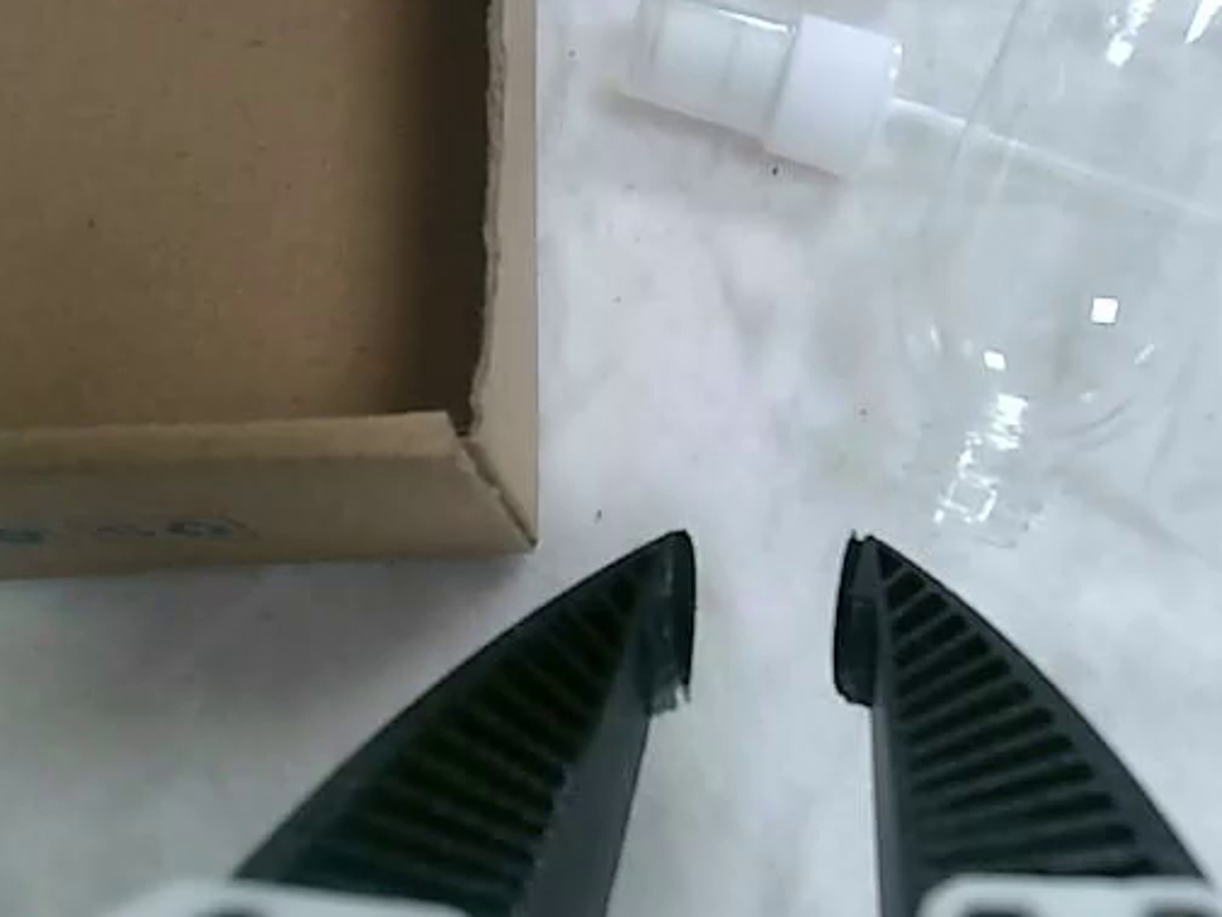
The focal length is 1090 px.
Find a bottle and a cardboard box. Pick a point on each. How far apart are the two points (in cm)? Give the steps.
Bottle: pixel (1053, 280), depth ≈ 18.4 cm
Cardboard box: pixel (248, 294), depth ≈ 17.4 cm
Gap across the image ≈ 13.1 cm
Depth gap = 18.4 - 17.4 = 1.0 cm
Distance = √(gap across the image² + depth gap²) = √(13.1² + 1.0²) = 13.1 cm
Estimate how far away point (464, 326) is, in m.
0.174
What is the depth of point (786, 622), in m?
0.164
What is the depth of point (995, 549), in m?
0.169
